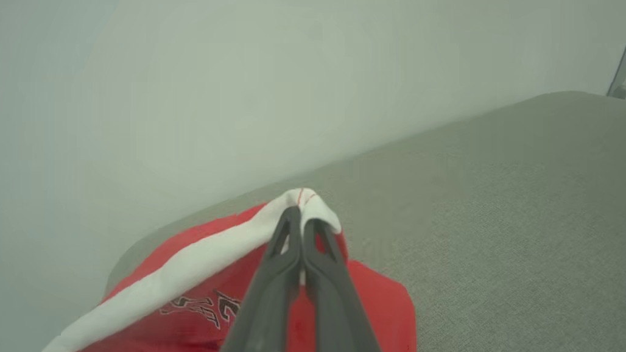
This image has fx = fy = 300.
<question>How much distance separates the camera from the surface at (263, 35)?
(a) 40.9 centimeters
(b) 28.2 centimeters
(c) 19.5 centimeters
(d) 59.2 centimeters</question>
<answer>(a) 40.9 centimeters</answer>
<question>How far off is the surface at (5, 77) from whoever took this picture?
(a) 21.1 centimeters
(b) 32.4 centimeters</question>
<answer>(b) 32.4 centimeters</answer>
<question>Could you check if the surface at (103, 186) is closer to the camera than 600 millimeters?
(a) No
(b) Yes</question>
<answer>(b) Yes</answer>
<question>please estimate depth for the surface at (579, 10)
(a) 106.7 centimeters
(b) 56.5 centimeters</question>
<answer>(b) 56.5 centimeters</answer>
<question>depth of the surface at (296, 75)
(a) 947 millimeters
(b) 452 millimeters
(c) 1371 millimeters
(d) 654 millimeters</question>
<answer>(b) 452 millimeters</answer>
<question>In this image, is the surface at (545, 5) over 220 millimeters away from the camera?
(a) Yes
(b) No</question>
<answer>(a) Yes</answer>
